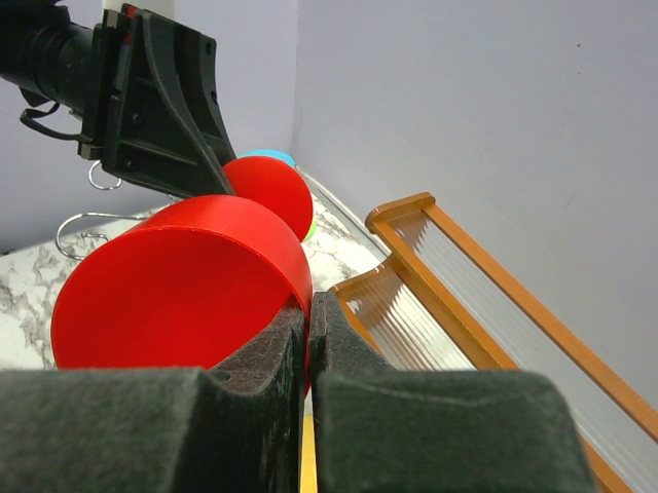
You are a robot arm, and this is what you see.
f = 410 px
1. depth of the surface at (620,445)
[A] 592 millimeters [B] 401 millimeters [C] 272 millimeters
B
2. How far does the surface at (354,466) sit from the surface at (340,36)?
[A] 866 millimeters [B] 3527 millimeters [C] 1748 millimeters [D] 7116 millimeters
A
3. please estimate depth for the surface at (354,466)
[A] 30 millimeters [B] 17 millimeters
A
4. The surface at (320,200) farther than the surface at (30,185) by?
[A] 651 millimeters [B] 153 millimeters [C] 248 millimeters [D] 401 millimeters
C
